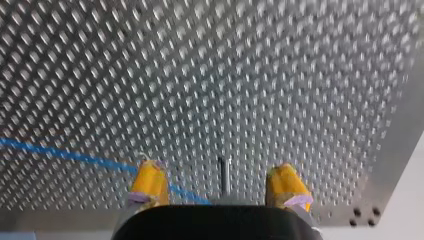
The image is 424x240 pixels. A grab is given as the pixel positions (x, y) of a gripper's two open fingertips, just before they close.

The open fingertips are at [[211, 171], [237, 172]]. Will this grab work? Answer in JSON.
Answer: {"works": true}

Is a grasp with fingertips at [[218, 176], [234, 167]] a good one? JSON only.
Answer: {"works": true}

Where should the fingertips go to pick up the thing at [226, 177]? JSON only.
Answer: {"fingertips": [[213, 170], [236, 171]]}

